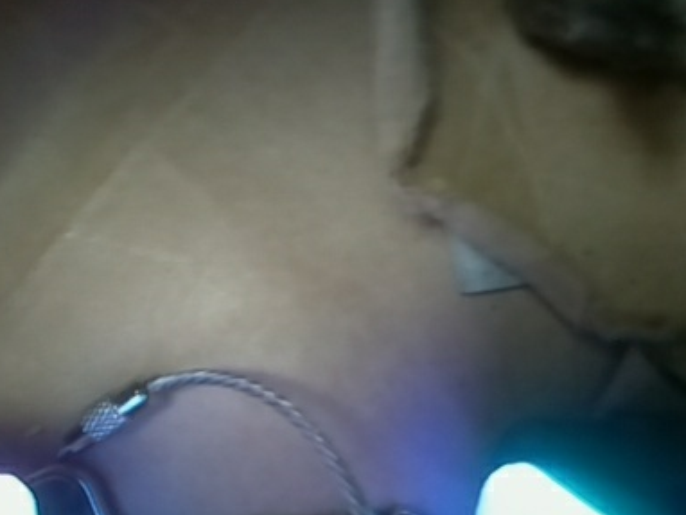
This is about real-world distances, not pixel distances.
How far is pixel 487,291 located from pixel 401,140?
Approx. 2.1 centimetres.

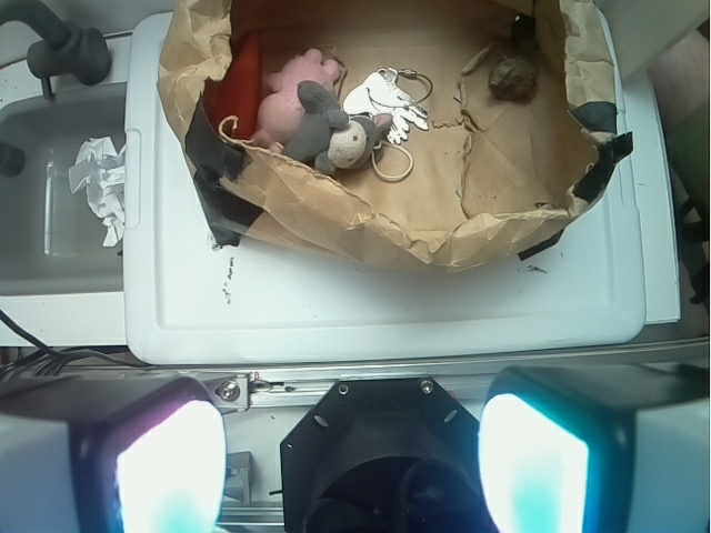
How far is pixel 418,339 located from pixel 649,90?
Approx. 30.1 centimetres.

